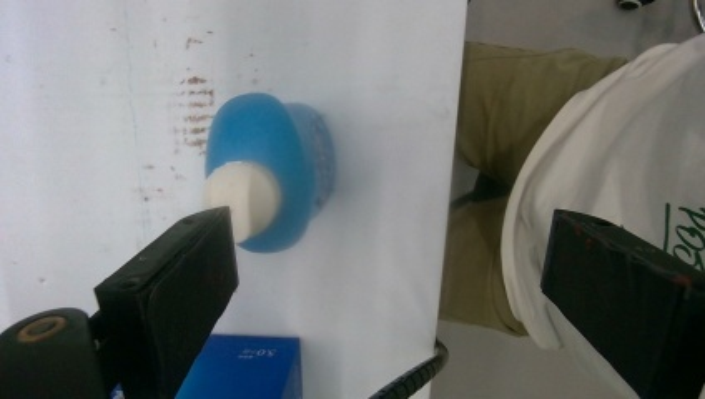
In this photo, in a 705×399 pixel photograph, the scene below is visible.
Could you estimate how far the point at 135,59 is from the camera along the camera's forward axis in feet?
1.063

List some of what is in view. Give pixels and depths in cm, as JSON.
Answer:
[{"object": "blue bottle", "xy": [270, 183], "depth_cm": 15.1}]

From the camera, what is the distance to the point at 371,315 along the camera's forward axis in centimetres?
36.6

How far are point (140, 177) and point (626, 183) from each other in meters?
0.439

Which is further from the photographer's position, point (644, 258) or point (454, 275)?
point (454, 275)

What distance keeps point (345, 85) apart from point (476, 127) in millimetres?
202

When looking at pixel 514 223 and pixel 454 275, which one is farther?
pixel 454 275

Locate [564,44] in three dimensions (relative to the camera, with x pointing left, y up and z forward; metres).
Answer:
(-0.559, 0.414, 0.946)

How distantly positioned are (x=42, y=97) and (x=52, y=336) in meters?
0.386

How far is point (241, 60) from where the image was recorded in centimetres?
32.1

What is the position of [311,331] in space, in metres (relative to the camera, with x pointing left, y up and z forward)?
(0.042, -0.135, 0.372)

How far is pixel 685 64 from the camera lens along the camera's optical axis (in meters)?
0.295

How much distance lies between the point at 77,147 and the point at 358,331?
0.325 m

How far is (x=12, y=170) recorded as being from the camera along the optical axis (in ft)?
1.127

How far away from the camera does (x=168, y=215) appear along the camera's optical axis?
350 mm

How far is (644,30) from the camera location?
0.931 meters

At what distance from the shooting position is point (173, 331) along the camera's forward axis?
0.224 feet

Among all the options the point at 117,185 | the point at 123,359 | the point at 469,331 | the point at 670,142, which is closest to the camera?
the point at 123,359
